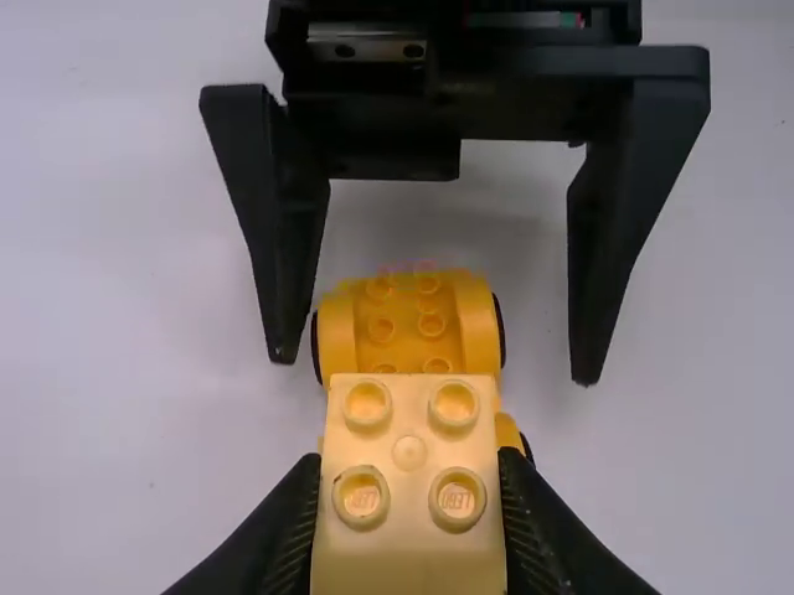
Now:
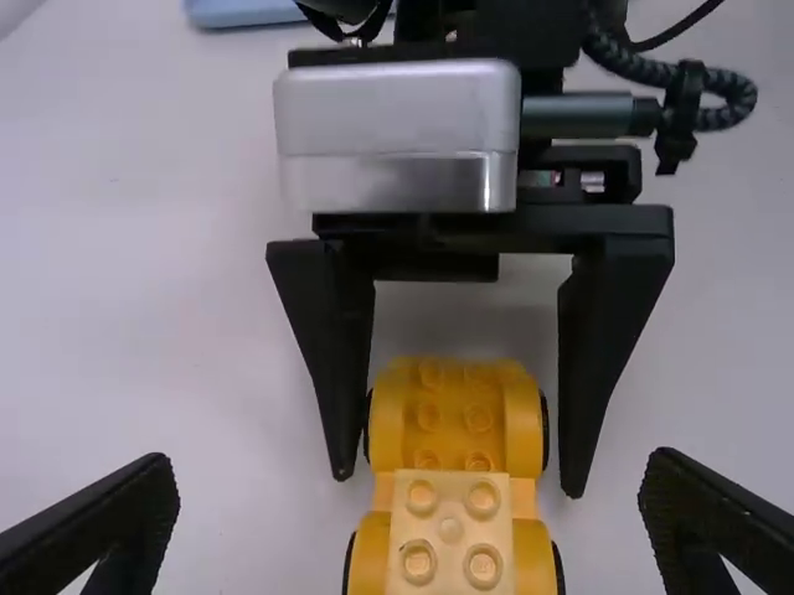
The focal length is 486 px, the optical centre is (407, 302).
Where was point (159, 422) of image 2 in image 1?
[104, 321]
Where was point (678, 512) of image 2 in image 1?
on the gripper
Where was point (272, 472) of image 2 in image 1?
[215, 378]
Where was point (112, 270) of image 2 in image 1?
[69, 168]
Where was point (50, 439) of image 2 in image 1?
out of view
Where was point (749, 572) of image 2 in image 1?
on the gripper
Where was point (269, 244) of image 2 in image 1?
moved
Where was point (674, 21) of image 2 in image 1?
out of view
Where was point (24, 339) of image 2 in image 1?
out of view
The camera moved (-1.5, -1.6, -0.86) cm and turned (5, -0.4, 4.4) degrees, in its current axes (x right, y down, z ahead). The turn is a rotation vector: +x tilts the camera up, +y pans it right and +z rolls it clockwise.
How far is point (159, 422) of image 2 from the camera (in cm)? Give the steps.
Match in image 1: (104, 321)
Lens distortion: small
Corrected for the turn = (104, 321) rotated by (-5, 0.4, -4.4) degrees = (110, 387)
Shift in x = 110 - 159 = -49 px
Pixels from centre = 110 - 407 = -297 px
Depth = (focal length * move right - pixels from centre * move ahead) / shift = (486 * (-1.5) - (-297) * (-0.86)) / (-49) = (-729 - 255.42) / (-49) = -984.42 / (-49) = 20.1 cm
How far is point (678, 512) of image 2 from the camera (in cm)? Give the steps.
Match in image 1: it moves with the camera, so can't triangulate
Estimated depth: about 8.2 cm
